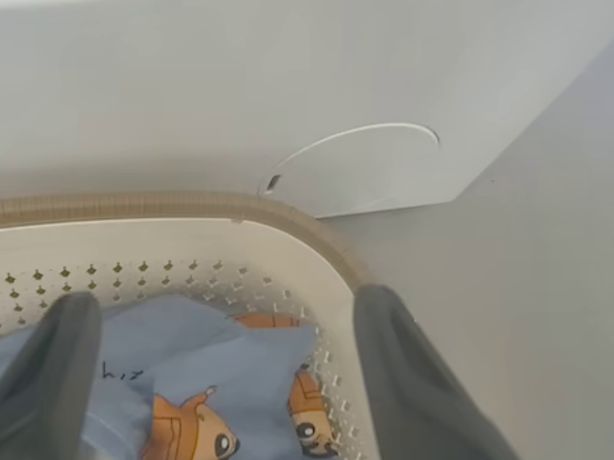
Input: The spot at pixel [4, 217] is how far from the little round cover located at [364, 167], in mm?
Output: 202 millimetres
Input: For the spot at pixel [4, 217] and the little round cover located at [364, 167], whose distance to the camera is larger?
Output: the little round cover located at [364, 167]
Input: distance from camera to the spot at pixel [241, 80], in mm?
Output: 269 millimetres
